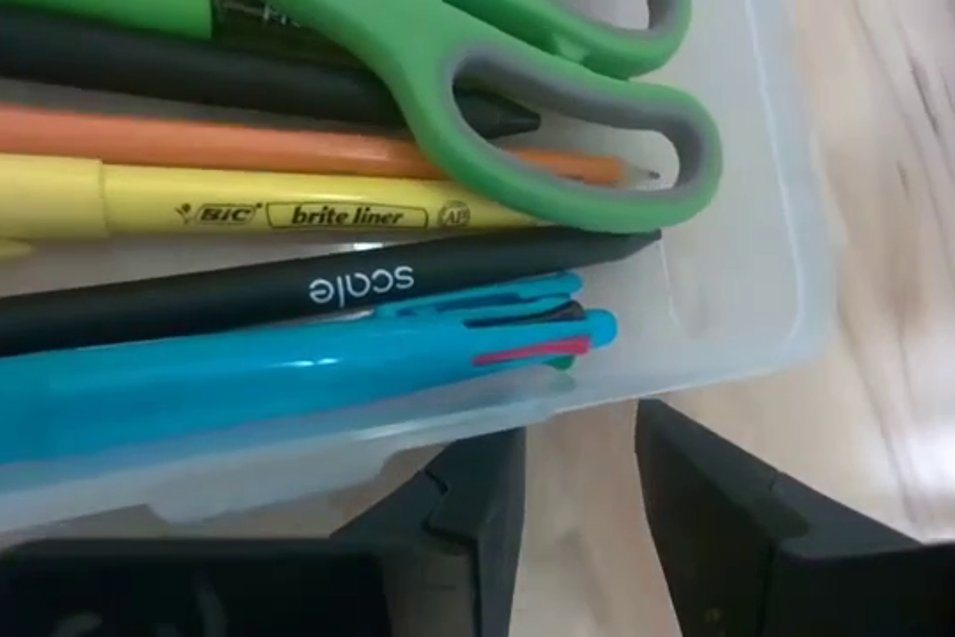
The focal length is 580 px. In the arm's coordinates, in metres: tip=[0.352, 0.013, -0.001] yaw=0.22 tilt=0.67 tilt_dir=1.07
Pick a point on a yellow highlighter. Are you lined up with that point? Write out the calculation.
Yellow highlighter: pixel (282, 218)
Going straight down, the gripper lands at: (542, 418)
Gap right in the picture: about -0.054 m
Gap up in the picture: about 0.033 m
Picture right, in the arm's axes = (cos(yaw), sin(yaw)) = (cos(0.22), sin(0.22)) = (0.976, 0.218)
Picture up, in the arm's axes = (-sin(yaw), cos(yaw)) = (-0.218, 0.976)
Move = gap right * picture right + gap up * picture up = -0.054 * (0.976, 0.218) + 0.033 * (-0.218, 0.976) = (-0.060, 0.020) m
New position = tip + move = (0.352, 0.013) + (-0.060, 0.020) = (0.292, 0.033) m
Length of the move = sqrt((-0.060)^2 + 0.020^2) = 0.063 m
Lined up (within 0.02 m)? 0.063 >= 0.02, so no
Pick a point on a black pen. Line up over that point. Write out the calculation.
Black pen: pixel (317, 292)
Going straight down, the gripper lands at: (542, 418)
Gap right in the picture: about -0.049 m
Gap up in the picture: about 0.021 m
Picture right, in the arm's axes = (cos(yaw), sin(yaw)) = (cos(0.22), sin(0.22)) = (0.976, 0.218)
Picture up, in the arm's axes = (-sin(yaw), cos(yaw)) = (-0.218, 0.976)
Move = gap right * picture right + gap up * picture up = -0.049 * (0.976, 0.218) + 0.021 * (-0.218, 0.976) = (-0.052, 0.010) m
New position = tip + move = (0.352, 0.013) + (-0.052, 0.010) = (0.300, 0.023) m
Length of the move = sqrt((-0.052)^2 + 0.010^2) = 0.053 m
Lined up before the move (within 0.02 m)? 0.053 >= 0.02, so no
